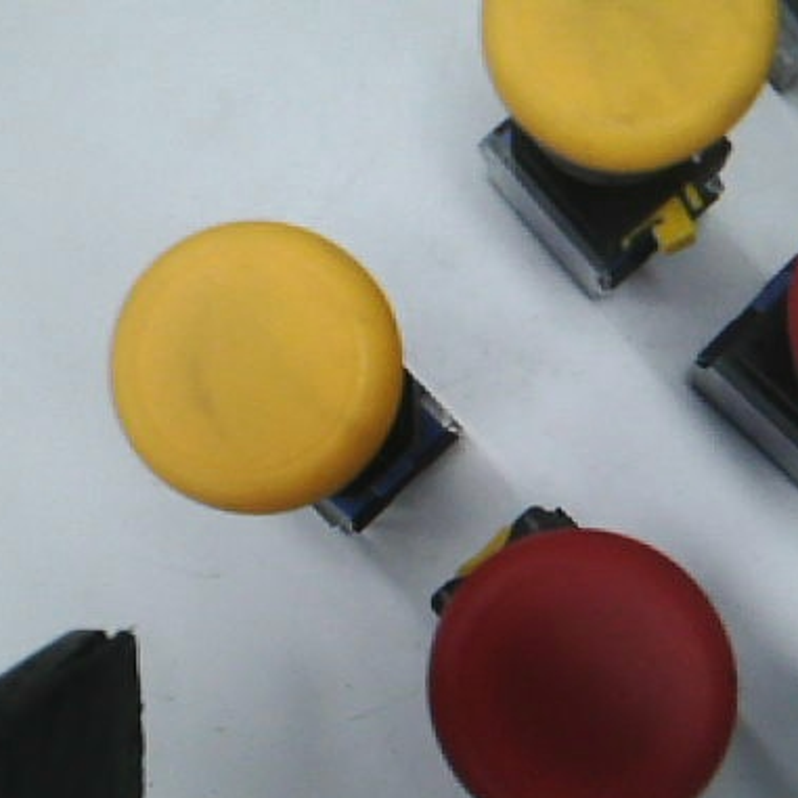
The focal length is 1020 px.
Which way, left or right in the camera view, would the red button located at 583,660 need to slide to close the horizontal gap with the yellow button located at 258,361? left
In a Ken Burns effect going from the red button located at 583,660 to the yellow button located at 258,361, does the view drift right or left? left
